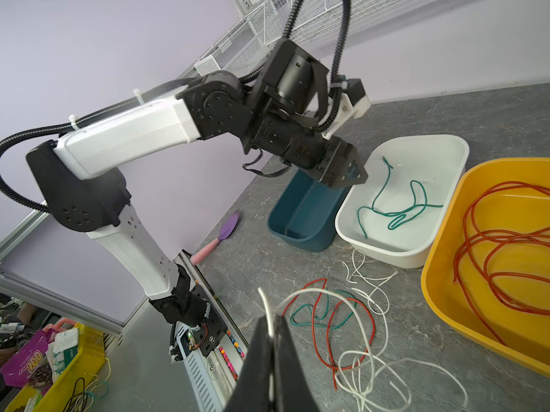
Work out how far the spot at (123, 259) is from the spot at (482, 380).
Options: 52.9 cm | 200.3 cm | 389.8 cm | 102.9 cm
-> 52.9 cm
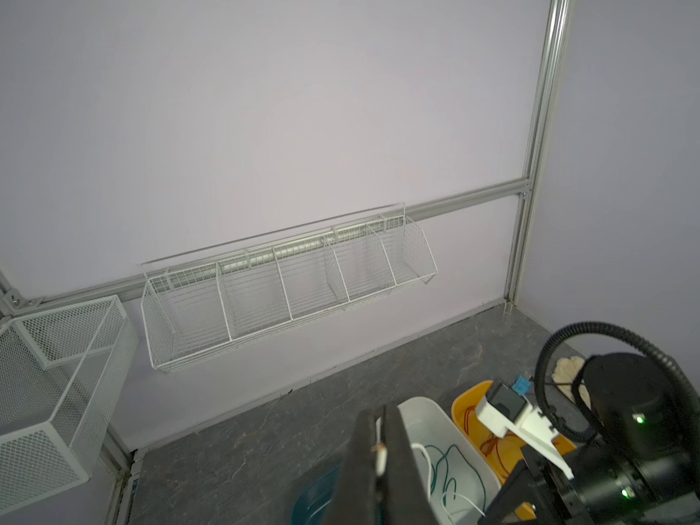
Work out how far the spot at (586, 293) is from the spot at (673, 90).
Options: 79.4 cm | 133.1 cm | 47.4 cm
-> 47.4 cm
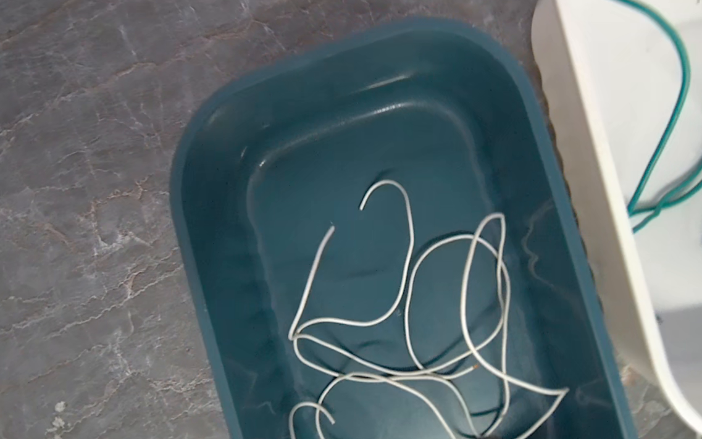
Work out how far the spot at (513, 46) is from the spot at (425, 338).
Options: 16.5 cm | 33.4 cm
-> 16.5 cm
